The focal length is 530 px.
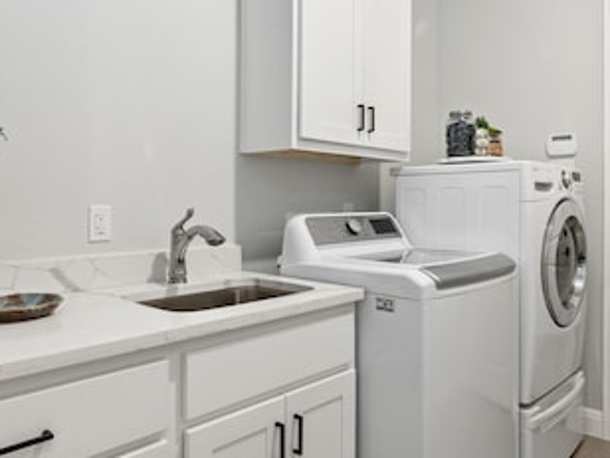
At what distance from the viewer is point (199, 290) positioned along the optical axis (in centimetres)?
175

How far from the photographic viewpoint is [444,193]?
2.19 metres

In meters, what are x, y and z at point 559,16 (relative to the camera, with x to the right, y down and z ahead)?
(1.27, -1.06, 2.52)

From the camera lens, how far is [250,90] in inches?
78.2

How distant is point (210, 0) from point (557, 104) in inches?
67.9

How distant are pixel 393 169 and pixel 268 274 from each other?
3.01 ft

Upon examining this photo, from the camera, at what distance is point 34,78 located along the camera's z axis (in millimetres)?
1520

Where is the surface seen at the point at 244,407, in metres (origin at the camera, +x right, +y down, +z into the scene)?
(-0.14, 0.43, 1.33)

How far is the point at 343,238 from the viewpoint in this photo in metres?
2.03

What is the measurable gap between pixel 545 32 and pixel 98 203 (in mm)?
2248

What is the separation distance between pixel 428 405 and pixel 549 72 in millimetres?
1879

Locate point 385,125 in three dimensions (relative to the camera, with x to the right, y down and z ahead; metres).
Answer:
(0.35, -0.44, 2.21)

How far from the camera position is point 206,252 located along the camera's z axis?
1.90 metres

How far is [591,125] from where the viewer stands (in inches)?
95.8

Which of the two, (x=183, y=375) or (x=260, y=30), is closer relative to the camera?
(x=183, y=375)

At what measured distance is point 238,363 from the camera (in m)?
1.30

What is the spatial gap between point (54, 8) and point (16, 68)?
211 millimetres

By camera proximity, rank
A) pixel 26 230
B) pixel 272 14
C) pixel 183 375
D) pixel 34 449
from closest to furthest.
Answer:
pixel 34 449, pixel 183 375, pixel 26 230, pixel 272 14

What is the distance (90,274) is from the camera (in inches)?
64.0

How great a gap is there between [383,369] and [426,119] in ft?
5.84

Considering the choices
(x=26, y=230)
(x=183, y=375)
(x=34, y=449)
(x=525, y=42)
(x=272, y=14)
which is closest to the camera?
(x=34, y=449)

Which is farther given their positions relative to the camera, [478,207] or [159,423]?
[478,207]

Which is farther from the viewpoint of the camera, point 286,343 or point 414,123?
point 414,123
